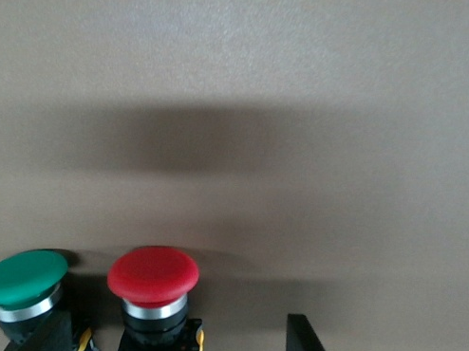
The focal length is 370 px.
Suppose I mirror this picture across its horizontal axis. Would the red button at (150, 277) then appear on the right or left?
Answer: left
Horizontally in the camera view, the space between the red button at (150, 277) and the green button at (21, 280) lies on which side of the red button at (150, 277), right or left?
Answer: left
